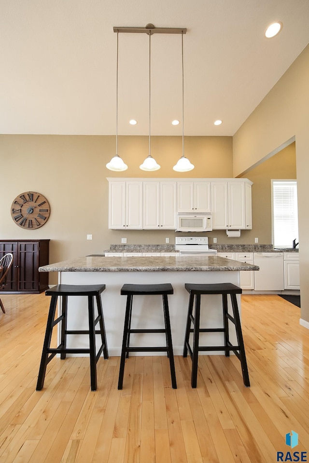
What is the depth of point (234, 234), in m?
4.758
